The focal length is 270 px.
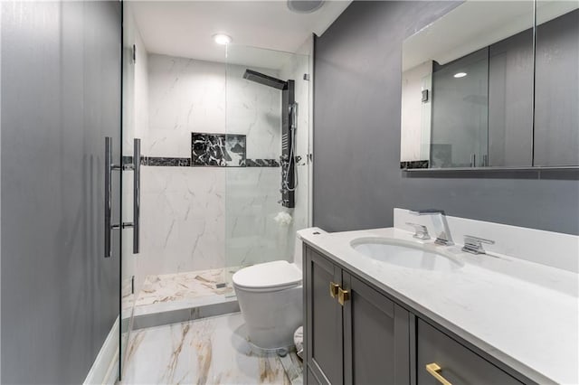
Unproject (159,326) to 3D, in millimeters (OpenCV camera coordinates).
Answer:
(-1041, 1078, 2143)

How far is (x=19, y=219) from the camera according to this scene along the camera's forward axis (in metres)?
0.77

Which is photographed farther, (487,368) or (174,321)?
(174,321)

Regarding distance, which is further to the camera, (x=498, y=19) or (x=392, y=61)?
(x=392, y=61)

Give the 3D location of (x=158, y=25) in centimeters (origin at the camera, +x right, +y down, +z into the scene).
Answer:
(-112, -143, 229)

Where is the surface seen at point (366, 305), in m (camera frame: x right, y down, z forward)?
(0.25, 0.36, 0.85)

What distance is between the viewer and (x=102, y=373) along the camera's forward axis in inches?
56.7

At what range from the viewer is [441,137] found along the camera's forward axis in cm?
122

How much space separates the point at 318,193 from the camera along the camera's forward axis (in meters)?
2.35

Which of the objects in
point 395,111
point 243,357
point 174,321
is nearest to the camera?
point 395,111

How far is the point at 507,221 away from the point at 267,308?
138 cm

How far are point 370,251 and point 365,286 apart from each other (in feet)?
1.35

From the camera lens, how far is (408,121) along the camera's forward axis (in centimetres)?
139

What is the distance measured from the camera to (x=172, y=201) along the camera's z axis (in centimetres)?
302

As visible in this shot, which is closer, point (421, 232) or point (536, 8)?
point (536, 8)

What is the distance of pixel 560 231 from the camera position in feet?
2.69

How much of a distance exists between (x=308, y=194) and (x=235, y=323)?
1262mm

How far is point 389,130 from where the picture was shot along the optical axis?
5.02 feet

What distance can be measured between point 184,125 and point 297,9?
173 cm

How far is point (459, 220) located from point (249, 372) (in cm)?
148

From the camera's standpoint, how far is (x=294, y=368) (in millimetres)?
1689

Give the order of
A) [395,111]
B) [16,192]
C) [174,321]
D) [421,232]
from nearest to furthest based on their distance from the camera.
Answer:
[16,192] < [421,232] < [395,111] < [174,321]

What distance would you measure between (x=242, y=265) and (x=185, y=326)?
689mm
